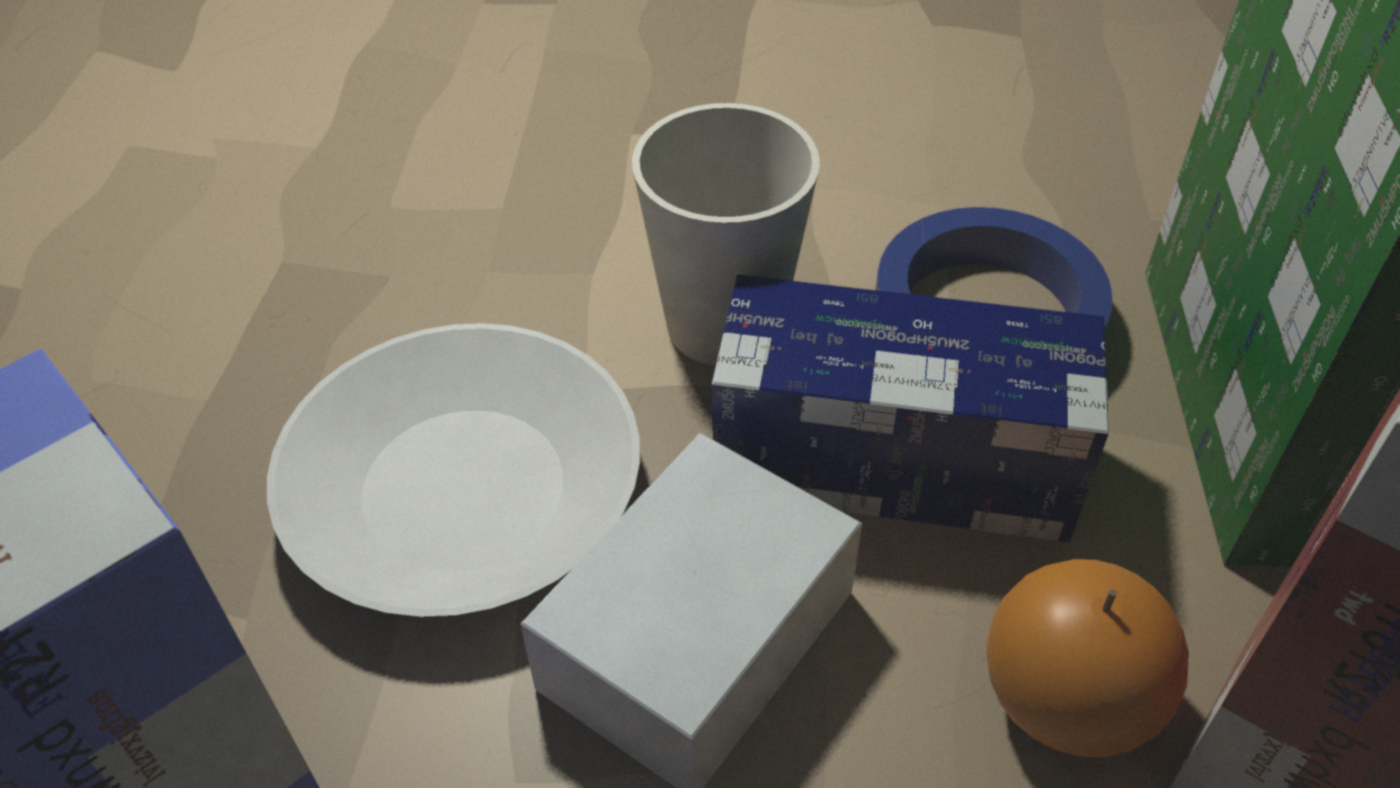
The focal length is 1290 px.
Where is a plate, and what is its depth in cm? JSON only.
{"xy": [453, 469], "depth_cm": 52.8}
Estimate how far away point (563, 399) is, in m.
0.541
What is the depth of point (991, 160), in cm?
66.2
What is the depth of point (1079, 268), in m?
0.574
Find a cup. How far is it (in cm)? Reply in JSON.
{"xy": [721, 182], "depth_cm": 56.4}
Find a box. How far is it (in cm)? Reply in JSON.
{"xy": [916, 403], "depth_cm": 46.4}
